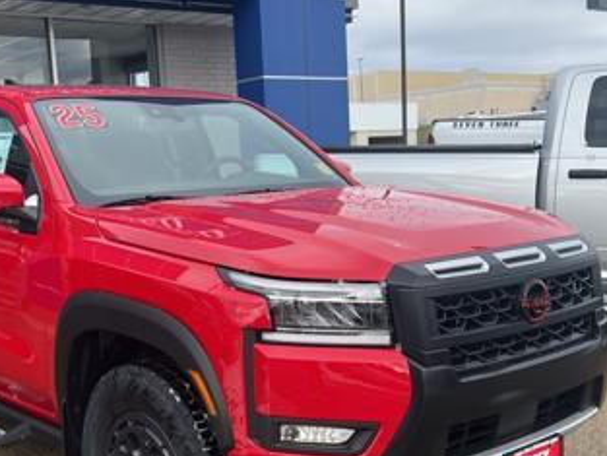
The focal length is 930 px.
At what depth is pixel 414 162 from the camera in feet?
24.3

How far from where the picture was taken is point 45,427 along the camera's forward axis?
12.0 ft

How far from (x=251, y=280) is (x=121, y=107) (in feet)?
5.27

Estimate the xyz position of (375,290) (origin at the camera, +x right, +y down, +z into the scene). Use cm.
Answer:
(21, 18, 276)

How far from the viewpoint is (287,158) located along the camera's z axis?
4453 mm

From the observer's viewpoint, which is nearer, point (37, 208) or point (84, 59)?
point (37, 208)

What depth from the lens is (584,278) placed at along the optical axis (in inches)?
134

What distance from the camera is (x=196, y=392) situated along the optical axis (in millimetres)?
3008

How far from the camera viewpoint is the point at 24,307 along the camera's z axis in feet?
11.8

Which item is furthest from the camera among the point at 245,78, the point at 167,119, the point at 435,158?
the point at 245,78

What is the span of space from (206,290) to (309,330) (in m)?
0.35

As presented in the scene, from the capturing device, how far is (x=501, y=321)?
297 centimetres

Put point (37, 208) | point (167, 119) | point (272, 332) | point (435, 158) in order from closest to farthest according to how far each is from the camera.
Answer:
1. point (272, 332)
2. point (37, 208)
3. point (167, 119)
4. point (435, 158)

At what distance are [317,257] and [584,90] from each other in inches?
196

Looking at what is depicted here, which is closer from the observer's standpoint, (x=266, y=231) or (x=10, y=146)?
(x=266, y=231)

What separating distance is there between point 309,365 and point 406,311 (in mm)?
323

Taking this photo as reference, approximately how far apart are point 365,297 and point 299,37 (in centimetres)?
934

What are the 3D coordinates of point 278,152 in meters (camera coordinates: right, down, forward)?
(-0.12, -0.35, 4.46)

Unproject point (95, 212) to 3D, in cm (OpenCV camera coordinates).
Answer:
(-75, -6, 336)

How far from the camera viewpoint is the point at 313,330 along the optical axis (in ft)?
9.03

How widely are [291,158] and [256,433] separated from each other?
197 cm

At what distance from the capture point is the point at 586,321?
3376mm

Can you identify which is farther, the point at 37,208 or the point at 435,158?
the point at 435,158
